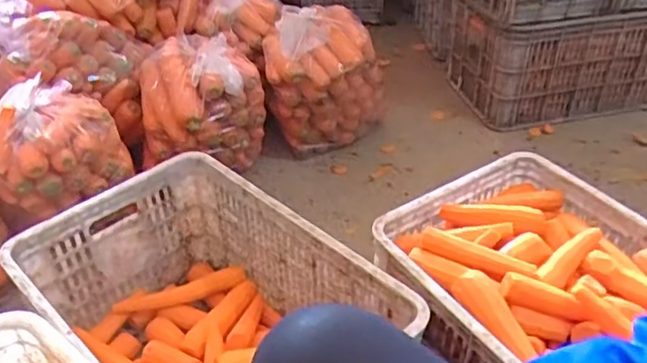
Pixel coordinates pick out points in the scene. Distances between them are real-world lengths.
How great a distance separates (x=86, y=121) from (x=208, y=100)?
24.8 centimetres

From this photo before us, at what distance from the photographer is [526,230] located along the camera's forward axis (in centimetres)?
90.5

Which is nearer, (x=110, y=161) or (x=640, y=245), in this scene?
(x=640, y=245)

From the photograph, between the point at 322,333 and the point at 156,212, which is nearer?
the point at 322,333

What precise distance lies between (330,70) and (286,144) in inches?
10.30

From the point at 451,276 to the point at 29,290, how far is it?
0.566 m

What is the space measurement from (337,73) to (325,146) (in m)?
0.210

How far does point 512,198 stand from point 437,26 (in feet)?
3.876

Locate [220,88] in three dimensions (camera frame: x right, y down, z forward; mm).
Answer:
(-216, -196, 1306)

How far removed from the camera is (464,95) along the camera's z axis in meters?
1.804

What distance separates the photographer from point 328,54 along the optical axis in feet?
4.649

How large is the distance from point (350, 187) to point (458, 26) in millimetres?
707

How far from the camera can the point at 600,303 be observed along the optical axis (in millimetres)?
757

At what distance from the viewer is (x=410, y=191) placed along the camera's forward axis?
56.54 inches

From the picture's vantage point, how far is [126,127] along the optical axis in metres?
1.407

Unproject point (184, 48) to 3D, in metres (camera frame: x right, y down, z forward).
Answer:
(-0.310, -0.298, 1.384)

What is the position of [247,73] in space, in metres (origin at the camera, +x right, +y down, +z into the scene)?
(-0.168, -0.238, 1.364)

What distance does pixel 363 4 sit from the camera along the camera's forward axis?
2.459 metres

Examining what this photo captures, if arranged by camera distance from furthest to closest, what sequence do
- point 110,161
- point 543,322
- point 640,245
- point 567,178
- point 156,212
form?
point 110,161, point 156,212, point 567,178, point 640,245, point 543,322

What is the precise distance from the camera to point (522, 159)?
101.1 cm

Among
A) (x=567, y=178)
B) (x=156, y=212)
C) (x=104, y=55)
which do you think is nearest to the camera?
(x=567, y=178)

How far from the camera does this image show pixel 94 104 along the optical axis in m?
1.240
